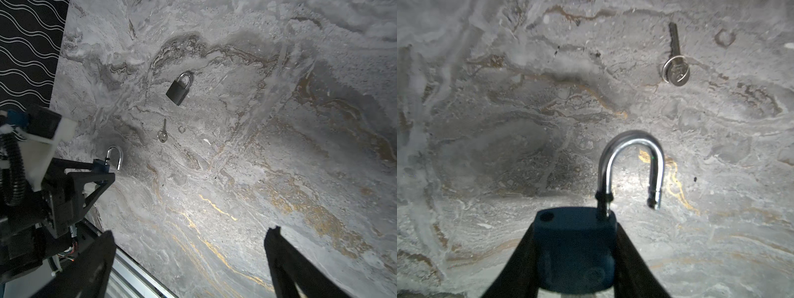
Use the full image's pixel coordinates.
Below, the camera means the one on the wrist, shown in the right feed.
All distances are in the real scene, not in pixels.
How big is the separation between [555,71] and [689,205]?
0.15 m

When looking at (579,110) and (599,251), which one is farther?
(579,110)

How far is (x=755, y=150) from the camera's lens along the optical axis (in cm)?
14.7

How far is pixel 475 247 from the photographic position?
5.35 inches

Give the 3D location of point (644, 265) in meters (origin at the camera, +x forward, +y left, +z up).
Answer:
(0.073, -0.019, -0.044)

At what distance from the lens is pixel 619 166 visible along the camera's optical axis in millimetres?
136

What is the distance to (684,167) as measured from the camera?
0.14m

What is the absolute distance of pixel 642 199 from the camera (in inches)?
5.71

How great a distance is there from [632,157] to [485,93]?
119 millimetres

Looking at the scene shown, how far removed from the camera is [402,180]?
4.54 inches

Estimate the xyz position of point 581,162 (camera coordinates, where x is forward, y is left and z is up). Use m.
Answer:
(0.131, 0.012, -0.009)

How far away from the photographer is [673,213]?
0.15 m

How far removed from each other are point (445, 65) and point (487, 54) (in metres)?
0.03

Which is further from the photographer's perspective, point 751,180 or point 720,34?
point 751,180

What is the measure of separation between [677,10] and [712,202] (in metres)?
0.14

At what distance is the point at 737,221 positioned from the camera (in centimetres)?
16.1
